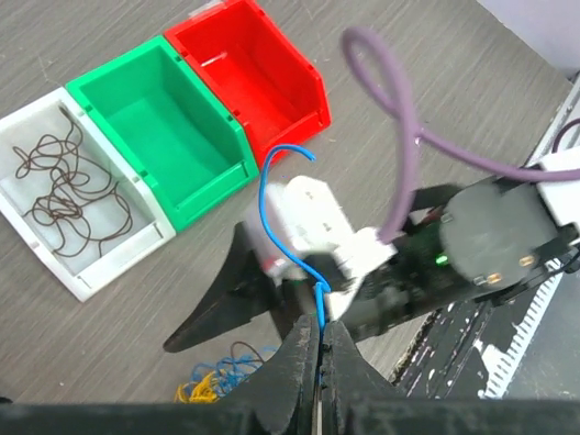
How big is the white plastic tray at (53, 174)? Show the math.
Physical span ≈ 18.7 cm
Edges: (6, 117), (130, 267)
Apparent span = √((130 − 6)² + (267 − 117)²) = 195 px
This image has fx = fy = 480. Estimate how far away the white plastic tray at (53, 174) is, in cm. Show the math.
Distance = focal length × physical span / apparent span = 480 × 18.7 / 195 = 46.0 cm
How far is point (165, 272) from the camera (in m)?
0.541
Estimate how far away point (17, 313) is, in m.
0.492
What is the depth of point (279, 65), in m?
0.599
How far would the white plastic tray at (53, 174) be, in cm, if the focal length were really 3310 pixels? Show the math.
Distance = focal length × physical span / apparent span = 3310 × 18.7 / 195 = 317.4 cm
